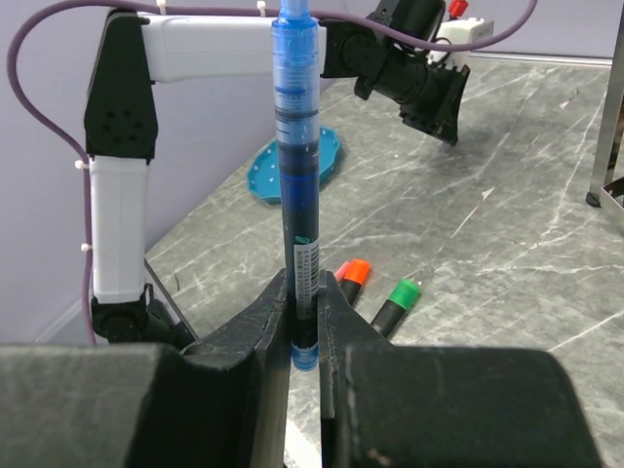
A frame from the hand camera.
How far away from the viewer does the point at (446, 90) sit in centimetres? Format: JSON Answer: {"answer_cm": 50.7}
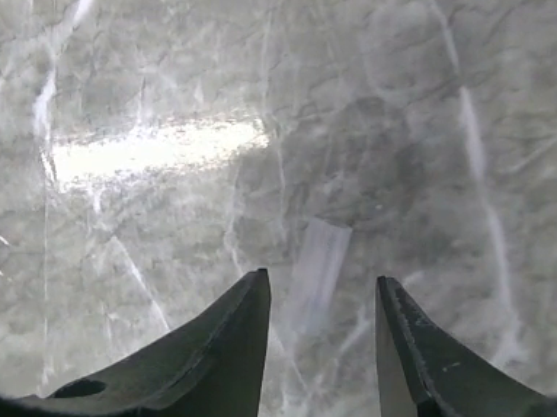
How far away from the viewer does the point at (179, 111) sit in centimetres? Format: JSON Answer: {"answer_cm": 19.4}
